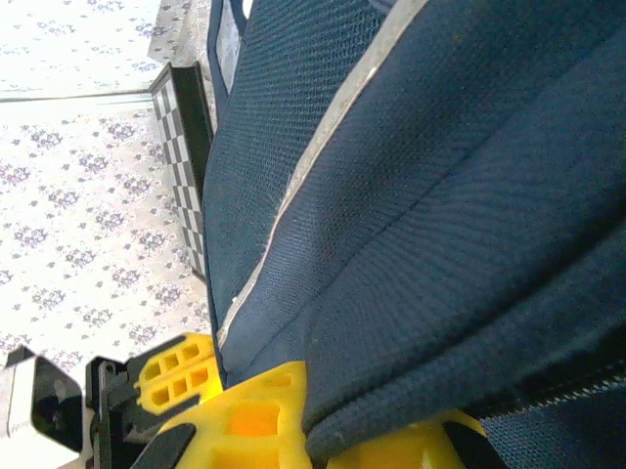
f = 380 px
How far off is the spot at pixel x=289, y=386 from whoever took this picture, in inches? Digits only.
3.0
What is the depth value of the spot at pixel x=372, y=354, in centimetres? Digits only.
6.4
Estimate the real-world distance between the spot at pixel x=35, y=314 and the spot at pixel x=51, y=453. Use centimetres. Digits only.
59.0
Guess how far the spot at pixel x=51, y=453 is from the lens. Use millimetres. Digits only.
190
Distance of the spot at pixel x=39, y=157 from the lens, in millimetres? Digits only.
694
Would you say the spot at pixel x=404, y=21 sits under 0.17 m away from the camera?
Yes
